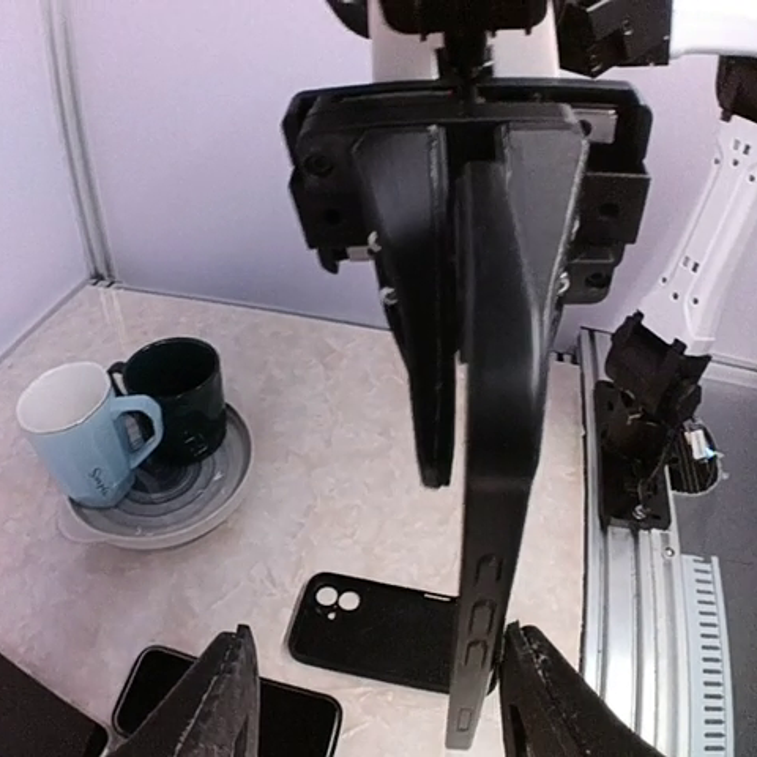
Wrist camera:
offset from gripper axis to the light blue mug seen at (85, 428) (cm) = left: 21.1, then down: 11.1
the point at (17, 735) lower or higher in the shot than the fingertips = lower
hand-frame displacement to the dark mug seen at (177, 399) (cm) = left: 15.6, then down: 11.8, then forward: 32.1
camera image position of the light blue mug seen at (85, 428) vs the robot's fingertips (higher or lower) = higher
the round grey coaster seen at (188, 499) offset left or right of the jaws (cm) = left: 15.8
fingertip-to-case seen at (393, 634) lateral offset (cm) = right: 1.7
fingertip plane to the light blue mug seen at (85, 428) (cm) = 26.2
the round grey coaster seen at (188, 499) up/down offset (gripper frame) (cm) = down: 20.8
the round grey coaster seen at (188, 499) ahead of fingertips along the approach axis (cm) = 30.7
